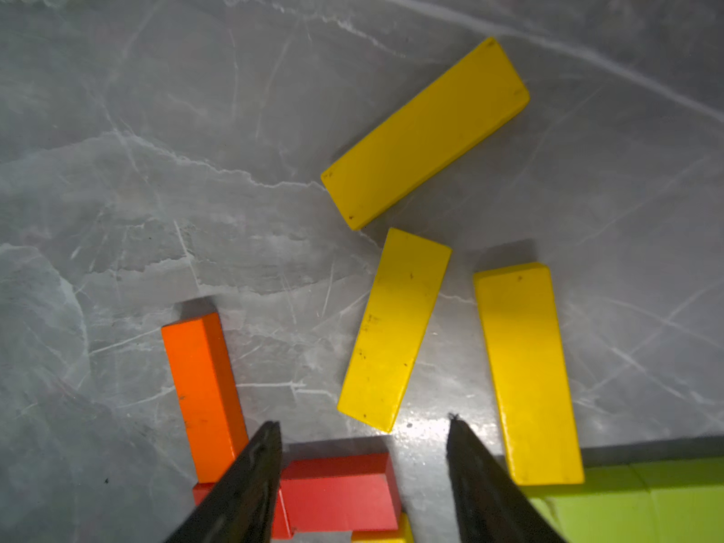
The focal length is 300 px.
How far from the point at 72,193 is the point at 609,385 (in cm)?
32.1

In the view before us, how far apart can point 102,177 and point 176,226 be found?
0.06m

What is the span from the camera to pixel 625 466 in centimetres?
14.5

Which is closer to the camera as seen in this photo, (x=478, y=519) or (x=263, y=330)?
(x=478, y=519)

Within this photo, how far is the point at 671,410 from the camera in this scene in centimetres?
14.0

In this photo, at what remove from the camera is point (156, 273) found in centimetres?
18.6

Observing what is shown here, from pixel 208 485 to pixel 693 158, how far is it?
0.922ft

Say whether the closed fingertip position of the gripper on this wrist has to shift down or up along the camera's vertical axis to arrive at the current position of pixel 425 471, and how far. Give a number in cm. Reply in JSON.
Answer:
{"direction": "down", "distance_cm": 5.1}

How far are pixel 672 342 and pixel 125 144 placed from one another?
30.1cm

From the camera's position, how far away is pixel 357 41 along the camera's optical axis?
0.486 feet

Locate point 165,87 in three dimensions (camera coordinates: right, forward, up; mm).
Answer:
(-114, 171, 100)

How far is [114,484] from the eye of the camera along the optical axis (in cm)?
21.2

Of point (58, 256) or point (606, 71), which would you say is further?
point (58, 256)

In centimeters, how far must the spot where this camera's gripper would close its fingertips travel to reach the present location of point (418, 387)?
7.3

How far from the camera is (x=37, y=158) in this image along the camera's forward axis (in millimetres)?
195

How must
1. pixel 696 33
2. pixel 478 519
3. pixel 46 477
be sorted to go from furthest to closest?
pixel 46 477
pixel 696 33
pixel 478 519

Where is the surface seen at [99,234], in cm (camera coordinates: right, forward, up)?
(-17.0, 19.2, 2.2)

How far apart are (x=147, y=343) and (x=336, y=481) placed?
0.465 ft

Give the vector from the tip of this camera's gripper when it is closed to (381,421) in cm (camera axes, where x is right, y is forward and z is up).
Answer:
(1.2, 5.7, -2.1)

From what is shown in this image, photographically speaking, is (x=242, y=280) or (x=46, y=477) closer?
(x=242, y=280)

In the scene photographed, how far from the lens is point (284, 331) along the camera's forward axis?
0.17 m

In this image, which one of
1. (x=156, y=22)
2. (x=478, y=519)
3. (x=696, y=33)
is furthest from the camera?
(x=156, y=22)

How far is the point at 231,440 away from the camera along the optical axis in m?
0.17

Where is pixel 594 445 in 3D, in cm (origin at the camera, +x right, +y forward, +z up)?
(10.9, 14.8, -7.6)

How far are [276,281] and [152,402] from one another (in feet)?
0.39

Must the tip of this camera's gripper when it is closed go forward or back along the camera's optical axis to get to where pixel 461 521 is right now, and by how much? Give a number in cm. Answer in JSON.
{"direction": "back", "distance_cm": 2.0}

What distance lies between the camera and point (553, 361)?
133 mm
